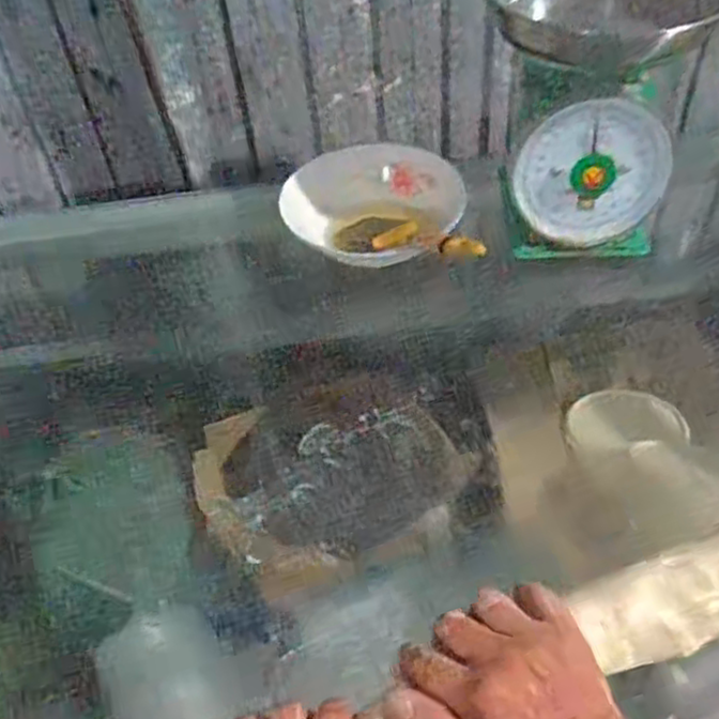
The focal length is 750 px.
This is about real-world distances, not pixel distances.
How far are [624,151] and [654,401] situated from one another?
621 mm

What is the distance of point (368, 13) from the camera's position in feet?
3.02

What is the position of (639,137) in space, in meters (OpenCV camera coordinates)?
(0.236, -0.188, 0.633)

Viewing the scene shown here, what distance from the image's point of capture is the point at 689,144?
1109mm

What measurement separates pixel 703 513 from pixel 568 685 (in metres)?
0.77

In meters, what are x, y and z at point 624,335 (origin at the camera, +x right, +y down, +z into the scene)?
(0.423, -0.038, 1.198)

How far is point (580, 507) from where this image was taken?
117.3cm

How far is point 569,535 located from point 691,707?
0.935 feet

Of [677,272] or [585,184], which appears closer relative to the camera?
[585,184]

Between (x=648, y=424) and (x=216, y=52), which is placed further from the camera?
(x=648, y=424)

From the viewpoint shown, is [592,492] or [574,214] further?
[592,492]

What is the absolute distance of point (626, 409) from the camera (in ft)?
3.83

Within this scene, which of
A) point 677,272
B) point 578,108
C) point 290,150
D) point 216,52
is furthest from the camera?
point 677,272

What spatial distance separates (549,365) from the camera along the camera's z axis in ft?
4.06

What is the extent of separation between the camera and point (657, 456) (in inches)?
41.44

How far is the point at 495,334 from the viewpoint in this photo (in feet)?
4.07

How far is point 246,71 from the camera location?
0.94 meters

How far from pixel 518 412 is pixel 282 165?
0.54m

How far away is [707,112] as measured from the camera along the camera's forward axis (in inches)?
42.10

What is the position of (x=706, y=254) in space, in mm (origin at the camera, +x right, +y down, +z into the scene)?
(517, -157, 1115)

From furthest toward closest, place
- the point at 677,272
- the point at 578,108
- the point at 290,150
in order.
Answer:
the point at 677,272 → the point at 290,150 → the point at 578,108

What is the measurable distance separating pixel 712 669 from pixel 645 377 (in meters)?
0.43

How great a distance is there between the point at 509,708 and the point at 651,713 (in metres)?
0.89
